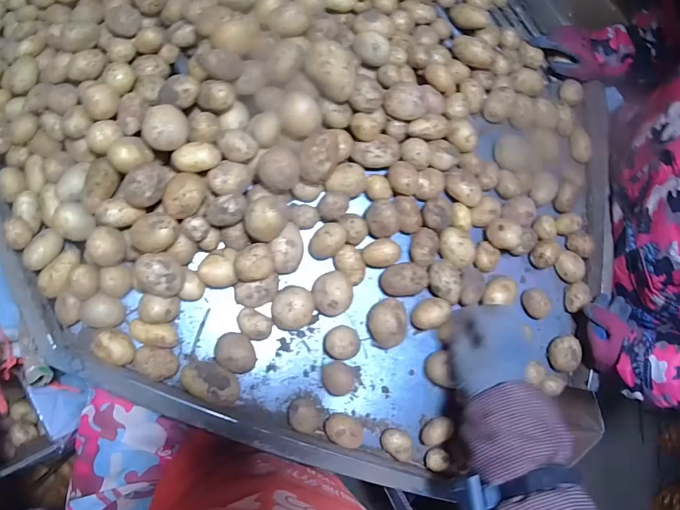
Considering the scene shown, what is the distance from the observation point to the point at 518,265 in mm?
625

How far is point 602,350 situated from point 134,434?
633mm

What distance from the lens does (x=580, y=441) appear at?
72.5 centimetres

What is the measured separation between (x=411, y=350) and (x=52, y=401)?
48.9cm

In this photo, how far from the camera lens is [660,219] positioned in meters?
0.473

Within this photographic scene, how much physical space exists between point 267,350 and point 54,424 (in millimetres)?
297

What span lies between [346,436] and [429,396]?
13.7 centimetres

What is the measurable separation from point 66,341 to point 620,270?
799mm

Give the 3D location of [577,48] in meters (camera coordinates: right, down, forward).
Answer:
(0.438, -0.385, 0.641)

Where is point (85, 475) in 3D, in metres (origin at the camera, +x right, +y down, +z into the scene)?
(-0.320, 0.275, 0.429)

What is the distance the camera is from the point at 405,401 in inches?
22.01

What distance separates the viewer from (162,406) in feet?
1.453

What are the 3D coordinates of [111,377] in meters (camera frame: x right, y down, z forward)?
(-0.259, 0.136, 0.432)

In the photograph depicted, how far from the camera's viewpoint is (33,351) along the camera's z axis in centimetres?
40.6

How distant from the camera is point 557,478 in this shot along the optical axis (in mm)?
361

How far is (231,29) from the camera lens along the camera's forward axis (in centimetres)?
47.0

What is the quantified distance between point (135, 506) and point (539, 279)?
0.640 metres

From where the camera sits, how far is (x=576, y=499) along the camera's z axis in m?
0.324
